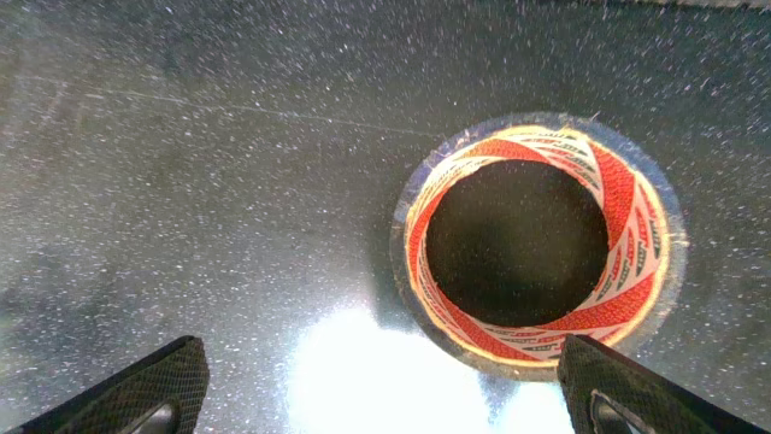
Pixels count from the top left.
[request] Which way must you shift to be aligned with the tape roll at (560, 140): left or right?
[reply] I'd say right.
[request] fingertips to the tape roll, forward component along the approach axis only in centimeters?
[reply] Around 5.9 centimeters to go.
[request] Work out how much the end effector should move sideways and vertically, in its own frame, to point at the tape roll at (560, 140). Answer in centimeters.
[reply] Move 5.9 centimeters to the right and 3.4 centimeters up.
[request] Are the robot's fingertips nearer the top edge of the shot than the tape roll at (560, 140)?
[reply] No.
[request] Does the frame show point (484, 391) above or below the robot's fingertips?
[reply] Point (484, 391) appears below the robot's fingertips in the frame.
